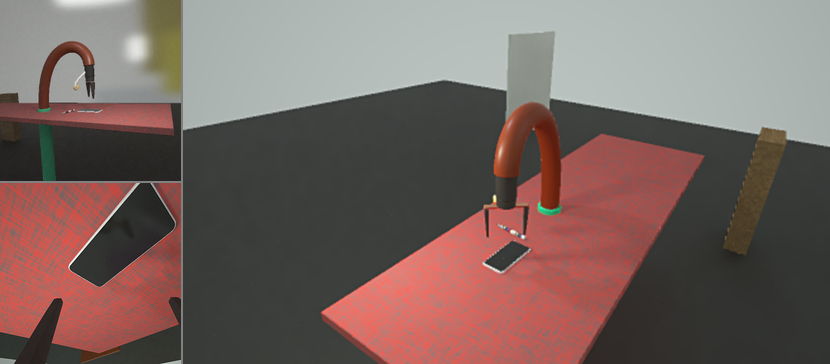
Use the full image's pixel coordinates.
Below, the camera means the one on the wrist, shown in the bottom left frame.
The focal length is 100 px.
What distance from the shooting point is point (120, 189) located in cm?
11.3

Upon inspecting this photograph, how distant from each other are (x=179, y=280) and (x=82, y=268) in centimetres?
19.1

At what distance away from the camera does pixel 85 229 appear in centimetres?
14.5

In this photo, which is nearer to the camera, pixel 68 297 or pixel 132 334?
pixel 68 297

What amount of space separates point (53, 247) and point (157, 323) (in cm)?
35.8

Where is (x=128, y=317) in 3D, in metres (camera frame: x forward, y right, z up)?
(0.291, 0.110, -0.128)

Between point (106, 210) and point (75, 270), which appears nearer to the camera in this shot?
point (106, 210)

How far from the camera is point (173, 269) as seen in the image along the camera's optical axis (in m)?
0.173

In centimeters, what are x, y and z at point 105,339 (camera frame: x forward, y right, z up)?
(40.5, 6.0, -26.1)

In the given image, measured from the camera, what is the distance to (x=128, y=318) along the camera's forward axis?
0.293 meters

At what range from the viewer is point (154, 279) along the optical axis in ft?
0.630

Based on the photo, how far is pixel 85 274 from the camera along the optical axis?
18.6 centimetres

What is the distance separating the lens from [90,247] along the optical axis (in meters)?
0.153

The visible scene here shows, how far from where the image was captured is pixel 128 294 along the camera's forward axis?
0.740 ft

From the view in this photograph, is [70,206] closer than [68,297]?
Yes

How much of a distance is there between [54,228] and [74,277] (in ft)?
0.295

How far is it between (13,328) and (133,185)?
476 millimetres
